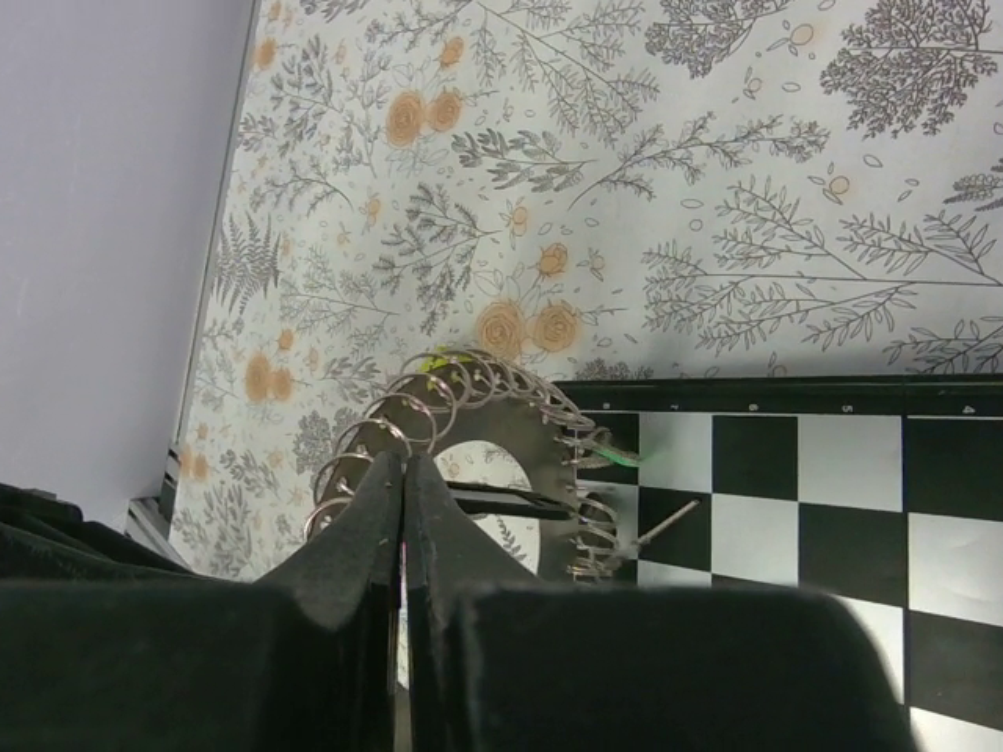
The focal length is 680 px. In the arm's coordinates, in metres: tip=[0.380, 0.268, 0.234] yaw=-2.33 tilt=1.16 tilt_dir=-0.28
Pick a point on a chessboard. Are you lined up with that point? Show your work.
Chessboard: pixel (875, 486)
Going straight down, the gripper lands at: (757, 451)
Gap right in the image ≈ 0.043 m
Gap up in the image ≈ -0.013 m
Image right, in the arm's axes = (cos(yaw), sin(yaw)) = (cos(-2.33), sin(-2.33)) = (-0.688, -0.725)
Image up, in the arm's axes = (-sin(yaw), cos(yaw)) = (0.725, -0.688)
Move = gap right × image right + gap up × image up = 0.043 × (-0.688, -0.725) + (-0.013) × (0.725, -0.688) = (-0.039, -0.022) m
Target = tip + move = (0.380, 0.268) + (-0.039, -0.022) = (0.341, 0.246) m
Length of the move = √((-0.039)² + (-0.022)²) = 0.045 m
Lined up (within 0.02 m)? 0.045 ≥ 0.02, so no
